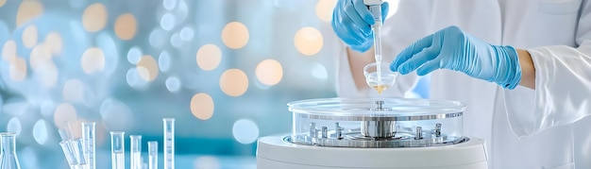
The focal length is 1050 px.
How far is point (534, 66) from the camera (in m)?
1.669
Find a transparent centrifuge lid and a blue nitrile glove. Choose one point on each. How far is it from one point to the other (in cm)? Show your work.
Transparent centrifuge lid: pixel (376, 123), depth ≈ 147.8 cm
Blue nitrile glove: pixel (461, 58), depth ≈ 162.5 cm
Difference in the image plane ≈ 17.1 cm
Depth difference = 162.5 − 147.8 = 14.7 cm
Total distance = √(difference in the image plane² + depth difference²) = √(17.1² + 14.7²) = 22.5 cm
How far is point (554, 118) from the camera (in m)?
1.708
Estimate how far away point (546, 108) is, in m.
1.672
